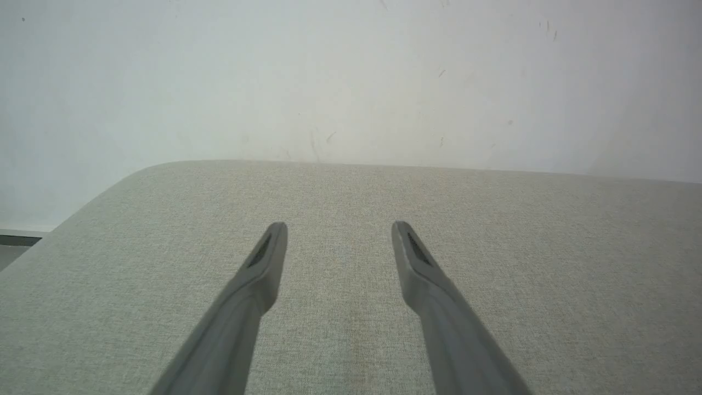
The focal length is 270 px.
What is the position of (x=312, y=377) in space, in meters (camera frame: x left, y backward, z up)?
(0.023, -0.164, -0.115)

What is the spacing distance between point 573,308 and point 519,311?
0.04 metres

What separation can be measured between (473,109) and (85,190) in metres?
0.94

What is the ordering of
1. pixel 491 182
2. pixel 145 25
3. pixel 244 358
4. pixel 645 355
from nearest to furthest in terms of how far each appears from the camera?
pixel 244 358
pixel 645 355
pixel 491 182
pixel 145 25

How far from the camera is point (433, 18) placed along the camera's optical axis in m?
0.45

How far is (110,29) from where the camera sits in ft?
1.55

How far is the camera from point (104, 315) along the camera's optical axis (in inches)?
7.69

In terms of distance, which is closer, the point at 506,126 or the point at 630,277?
the point at 630,277

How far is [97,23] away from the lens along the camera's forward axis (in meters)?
0.47

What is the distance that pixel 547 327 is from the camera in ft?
0.61

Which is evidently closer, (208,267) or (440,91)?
(208,267)

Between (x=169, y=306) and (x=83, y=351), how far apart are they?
0.06m

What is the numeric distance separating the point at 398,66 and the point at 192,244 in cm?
43.3

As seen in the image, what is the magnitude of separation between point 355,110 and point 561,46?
38.0cm

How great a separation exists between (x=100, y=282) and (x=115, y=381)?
10.2cm

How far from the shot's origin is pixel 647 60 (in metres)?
0.46

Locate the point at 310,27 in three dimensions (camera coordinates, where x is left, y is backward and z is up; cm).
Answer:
(6.8, -46.3, 27.9)

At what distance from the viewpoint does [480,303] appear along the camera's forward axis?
0.666 feet

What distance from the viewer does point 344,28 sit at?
46.2 cm

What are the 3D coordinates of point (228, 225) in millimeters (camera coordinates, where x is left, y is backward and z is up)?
(128, -283, -37)

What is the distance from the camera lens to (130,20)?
0.46 m

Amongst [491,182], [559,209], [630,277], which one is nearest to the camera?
[630,277]
